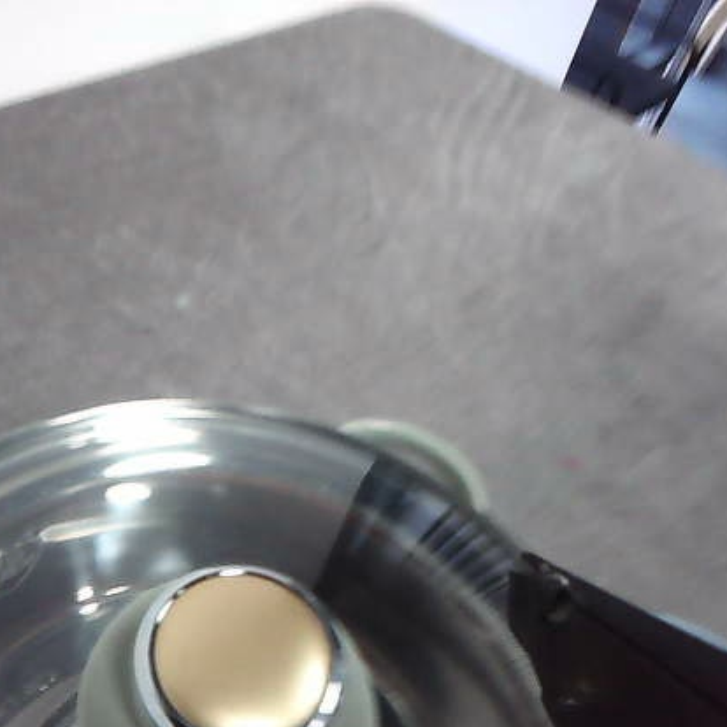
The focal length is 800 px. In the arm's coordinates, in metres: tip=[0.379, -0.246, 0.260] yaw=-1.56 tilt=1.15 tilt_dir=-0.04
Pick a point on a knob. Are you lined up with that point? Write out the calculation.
Knob: at (237, 659)
Going straight down, the gripper lands at: (223, 712)
Offset right in the picture ~ 0.003 m
Offset up in the picture ~ 0.012 m
Picture right, in the arm's axes = (cos(yaw), sin(yaw)) = (cos(-1.56), sin(-1.56)) = (0.011, -1.000)
Picture up, in the arm's axes = (-sin(yaw), cos(yaw)) = (1.000, 0.011)
Move = offset right * picture right + offset up * picture up = 0.003 * (0.011, -1.000) + 0.012 * (1.000, 0.011) = (0.012, -0.003) m
New position = tip + move = (0.379, -0.246) + (0.012, -0.003) = (0.391, -0.249) m
Distance to move = sqrt(0.012**2 + (-0.003)**2) = 0.012 m
Lined up (within 0.02 m)? 0.012 < 0.02, so yes
